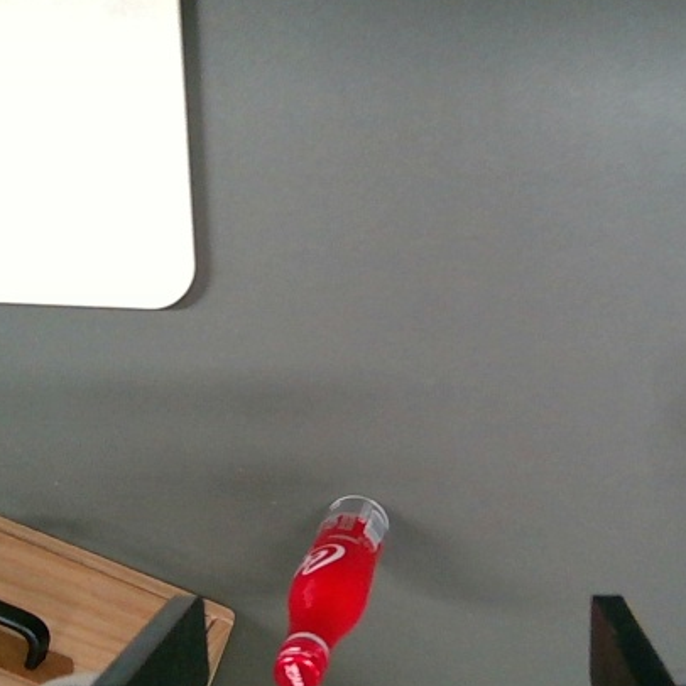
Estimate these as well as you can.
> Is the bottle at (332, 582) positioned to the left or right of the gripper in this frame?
Left
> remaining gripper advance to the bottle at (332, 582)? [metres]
0.252 metres
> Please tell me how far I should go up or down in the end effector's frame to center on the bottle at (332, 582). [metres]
Down 0.107 metres
